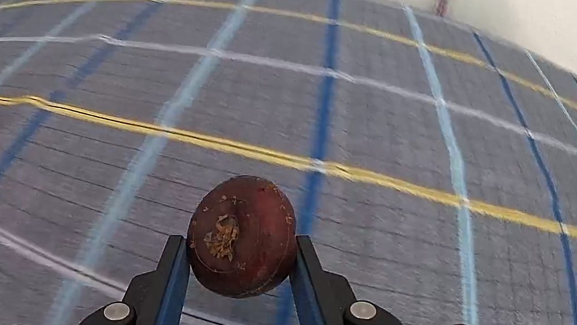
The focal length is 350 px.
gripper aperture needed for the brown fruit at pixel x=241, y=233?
I'd estimate 3.6 cm.

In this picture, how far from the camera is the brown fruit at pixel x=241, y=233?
I'd estimate 10.6 cm.

